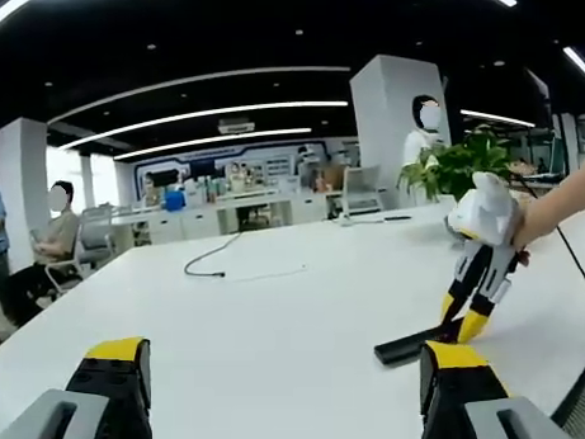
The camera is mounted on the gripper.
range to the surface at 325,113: 5.05 meters
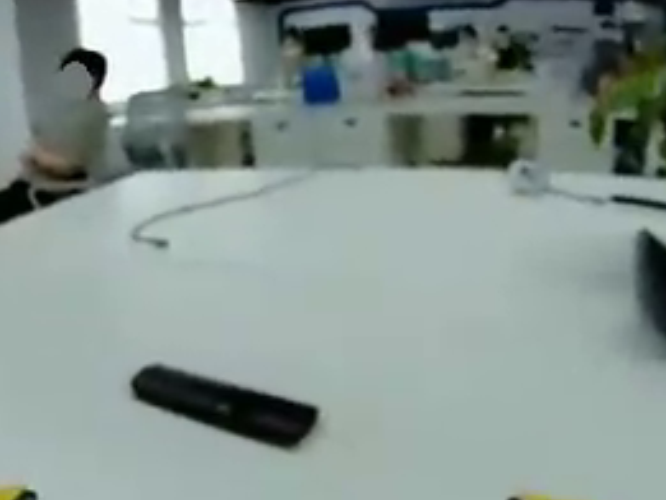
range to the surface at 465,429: 0.34 meters
